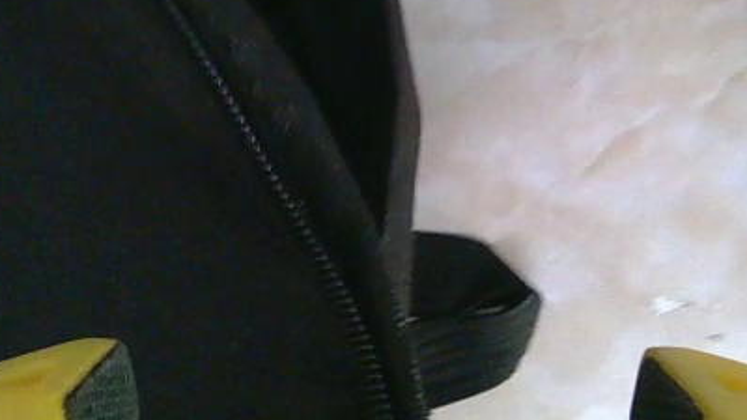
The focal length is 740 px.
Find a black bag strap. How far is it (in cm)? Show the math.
Position in the image: (475, 312)
Edges: (470, 397), (479, 242)
Apparent span = √((479 - 470)² + (397 - 242)²) = 155 px
True span ≈ 4.4 cm
Depth = focal length × true span / apparent span = 740 × 4.4 / 155 = 21.0 cm
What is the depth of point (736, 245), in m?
0.214
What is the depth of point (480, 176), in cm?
21.9
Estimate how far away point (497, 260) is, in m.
0.213
